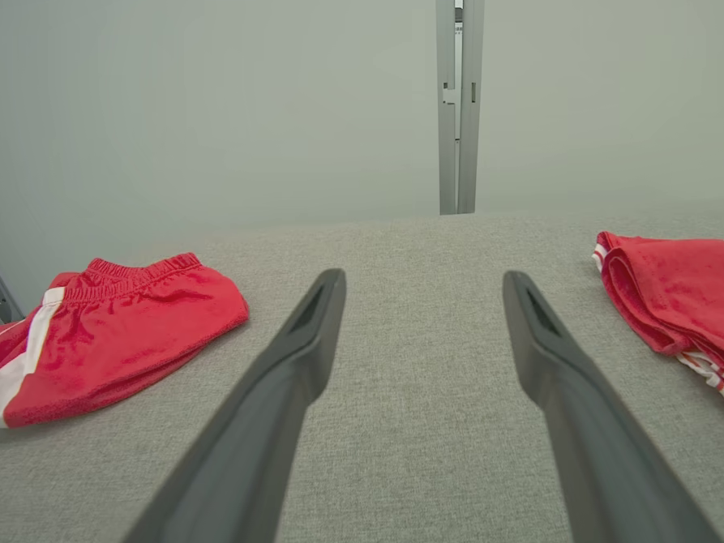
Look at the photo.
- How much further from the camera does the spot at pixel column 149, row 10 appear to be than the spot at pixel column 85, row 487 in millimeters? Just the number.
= 435
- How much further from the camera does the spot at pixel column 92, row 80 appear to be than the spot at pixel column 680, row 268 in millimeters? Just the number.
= 462
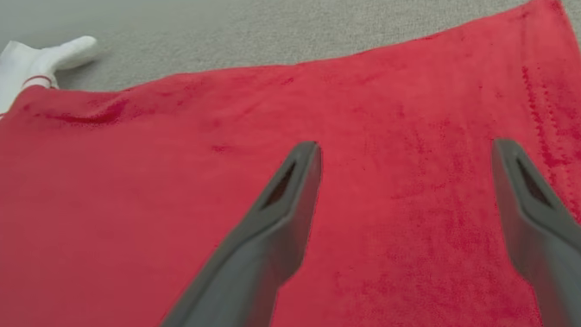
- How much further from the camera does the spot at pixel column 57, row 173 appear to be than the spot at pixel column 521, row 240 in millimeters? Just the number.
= 152
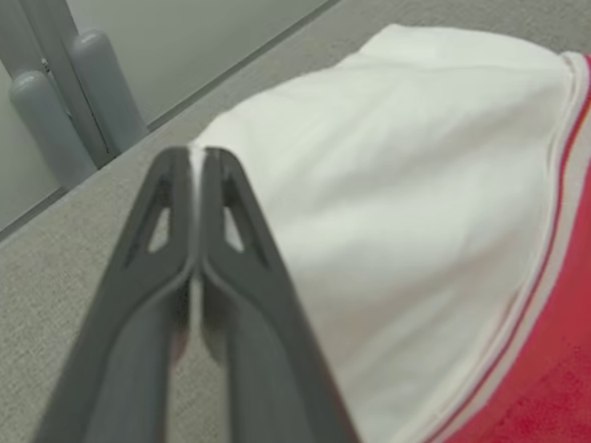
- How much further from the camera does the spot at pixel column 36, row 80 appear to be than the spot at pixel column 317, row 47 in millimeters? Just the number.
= 174
